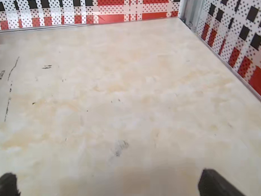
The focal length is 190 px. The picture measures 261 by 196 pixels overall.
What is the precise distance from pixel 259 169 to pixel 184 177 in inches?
3.04

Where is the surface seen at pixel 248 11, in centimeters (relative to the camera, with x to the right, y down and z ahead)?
(20.7, -14.6, 35.2)

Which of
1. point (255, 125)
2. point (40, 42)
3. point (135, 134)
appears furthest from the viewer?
point (40, 42)

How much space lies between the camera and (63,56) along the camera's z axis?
1.096 feet

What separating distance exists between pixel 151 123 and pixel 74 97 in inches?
4.45

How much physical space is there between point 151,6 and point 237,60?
0.228 meters

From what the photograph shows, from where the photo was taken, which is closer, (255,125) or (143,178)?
(143,178)

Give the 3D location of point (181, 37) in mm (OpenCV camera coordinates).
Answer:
(102, -118, 396)

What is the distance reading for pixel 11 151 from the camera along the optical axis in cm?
20.5

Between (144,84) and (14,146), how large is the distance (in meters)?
0.190

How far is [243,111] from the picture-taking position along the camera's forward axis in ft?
0.880

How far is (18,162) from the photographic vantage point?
198 mm

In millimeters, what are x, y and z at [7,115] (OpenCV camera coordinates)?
(-164, 22, 237)

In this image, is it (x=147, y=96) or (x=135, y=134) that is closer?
(x=135, y=134)

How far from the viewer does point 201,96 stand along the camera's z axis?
283mm

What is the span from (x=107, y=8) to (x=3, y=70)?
0.284 m

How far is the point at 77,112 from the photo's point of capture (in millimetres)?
248

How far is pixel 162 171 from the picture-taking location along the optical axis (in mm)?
206

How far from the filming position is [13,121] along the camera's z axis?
0.232 meters

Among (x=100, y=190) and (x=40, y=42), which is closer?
(x=100, y=190)

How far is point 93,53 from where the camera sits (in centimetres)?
34.4

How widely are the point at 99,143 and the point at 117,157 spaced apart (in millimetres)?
27

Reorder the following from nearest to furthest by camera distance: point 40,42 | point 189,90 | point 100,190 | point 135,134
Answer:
point 100,190
point 135,134
point 189,90
point 40,42
